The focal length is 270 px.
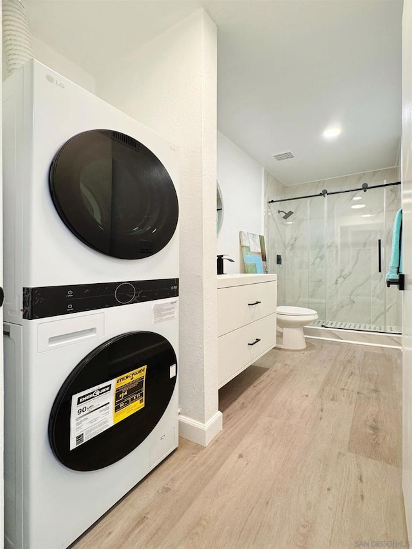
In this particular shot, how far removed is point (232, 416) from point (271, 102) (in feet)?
7.72

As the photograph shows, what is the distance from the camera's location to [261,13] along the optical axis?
1440 millimetres

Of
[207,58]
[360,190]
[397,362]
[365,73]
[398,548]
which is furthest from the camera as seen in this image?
[360,190]

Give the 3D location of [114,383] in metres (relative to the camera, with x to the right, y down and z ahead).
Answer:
(-0.33, 0.39, 0.98)

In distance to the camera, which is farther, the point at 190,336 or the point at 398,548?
the point at 190,336

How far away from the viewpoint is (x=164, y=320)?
3.97 feet

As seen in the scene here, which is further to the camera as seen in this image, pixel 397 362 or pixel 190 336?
pixel 397 362

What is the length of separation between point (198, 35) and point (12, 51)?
0.88 meters

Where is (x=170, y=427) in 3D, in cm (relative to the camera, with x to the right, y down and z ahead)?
(-16, 72, 128)

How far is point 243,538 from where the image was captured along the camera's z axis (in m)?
0.93

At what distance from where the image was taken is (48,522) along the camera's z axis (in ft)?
2.69

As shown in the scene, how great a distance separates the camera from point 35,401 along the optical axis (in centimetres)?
78

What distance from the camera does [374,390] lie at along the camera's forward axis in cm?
198

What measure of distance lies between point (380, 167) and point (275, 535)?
4.04m

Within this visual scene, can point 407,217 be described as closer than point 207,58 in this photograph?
Yes

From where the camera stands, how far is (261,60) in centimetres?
177

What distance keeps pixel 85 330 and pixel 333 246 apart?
357 cm

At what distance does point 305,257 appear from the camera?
3.86 metres

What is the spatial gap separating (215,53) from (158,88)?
364 millimetres

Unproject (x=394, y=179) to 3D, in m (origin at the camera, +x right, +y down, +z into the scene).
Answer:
(2.46, -1.24, 3.55)

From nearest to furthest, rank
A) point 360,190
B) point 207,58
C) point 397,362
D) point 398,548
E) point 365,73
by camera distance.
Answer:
point 398,548
point 207,58
point 365,73
point 397,362
point 360,190

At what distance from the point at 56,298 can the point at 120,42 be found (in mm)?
1617

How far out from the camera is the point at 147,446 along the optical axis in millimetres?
1154
